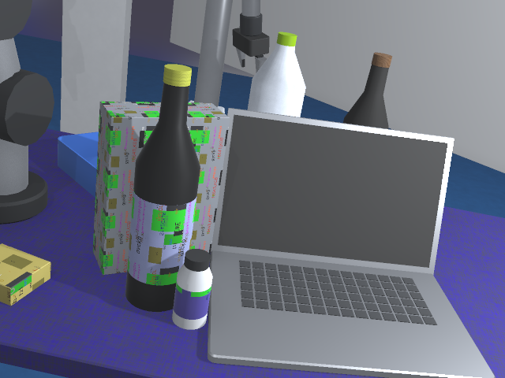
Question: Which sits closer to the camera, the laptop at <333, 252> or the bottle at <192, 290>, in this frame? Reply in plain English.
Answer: Pretty sure it's the bottle.

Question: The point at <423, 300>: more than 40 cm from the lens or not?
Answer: Yes

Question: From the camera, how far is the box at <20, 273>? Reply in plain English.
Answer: Roughly 70.6 cm.

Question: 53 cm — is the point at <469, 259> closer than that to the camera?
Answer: No

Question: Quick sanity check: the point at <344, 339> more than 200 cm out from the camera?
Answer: No

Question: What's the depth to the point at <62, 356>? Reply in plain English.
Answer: 62.7 cm or so.

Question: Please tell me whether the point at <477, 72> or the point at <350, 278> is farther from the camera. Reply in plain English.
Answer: Farther: the point at <477, 72>

